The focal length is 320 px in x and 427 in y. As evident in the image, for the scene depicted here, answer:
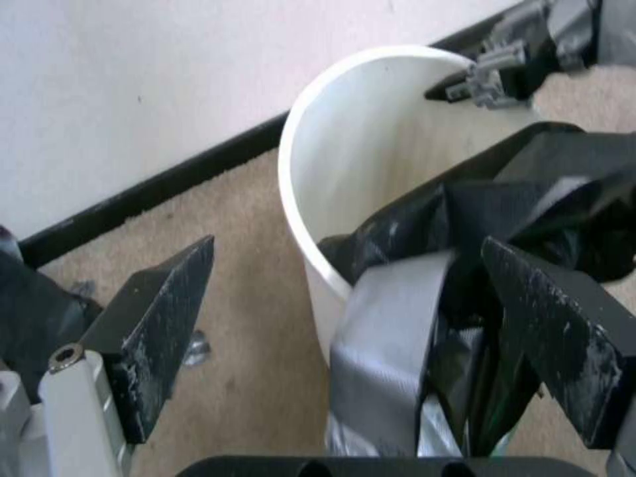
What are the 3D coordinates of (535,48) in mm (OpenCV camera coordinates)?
(180, -120, 265)

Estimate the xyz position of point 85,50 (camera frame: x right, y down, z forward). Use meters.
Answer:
(-0.312, -0.192, 0.425)

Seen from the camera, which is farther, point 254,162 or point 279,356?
point 254,162

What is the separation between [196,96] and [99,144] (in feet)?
0.533

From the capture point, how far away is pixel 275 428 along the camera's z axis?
45.9cm

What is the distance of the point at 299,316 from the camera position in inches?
20.66

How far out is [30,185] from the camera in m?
0.501

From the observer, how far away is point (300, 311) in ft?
1.734

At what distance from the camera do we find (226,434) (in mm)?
460

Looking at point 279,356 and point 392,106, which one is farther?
point 279,356

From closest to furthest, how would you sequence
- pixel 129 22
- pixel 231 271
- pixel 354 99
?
1. pixel 354 99
2. pixel 129 22
3. pixel 231 271

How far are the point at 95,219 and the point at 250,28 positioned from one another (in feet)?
1.249

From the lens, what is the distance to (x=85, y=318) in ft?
1.636

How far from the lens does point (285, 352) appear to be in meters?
0.502

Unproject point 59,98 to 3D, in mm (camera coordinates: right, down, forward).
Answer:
(-364, -150, 445)

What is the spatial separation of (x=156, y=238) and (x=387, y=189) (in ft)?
1.402

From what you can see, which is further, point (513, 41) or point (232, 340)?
point (232, 340)

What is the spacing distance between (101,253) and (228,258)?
0.788ft

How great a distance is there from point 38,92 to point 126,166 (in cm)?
14.3

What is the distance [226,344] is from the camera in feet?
1.680

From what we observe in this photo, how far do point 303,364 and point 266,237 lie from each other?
189 millimetres

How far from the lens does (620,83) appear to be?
0.684m

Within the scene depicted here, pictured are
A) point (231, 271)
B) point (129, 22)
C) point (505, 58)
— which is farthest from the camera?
point (231, 271)
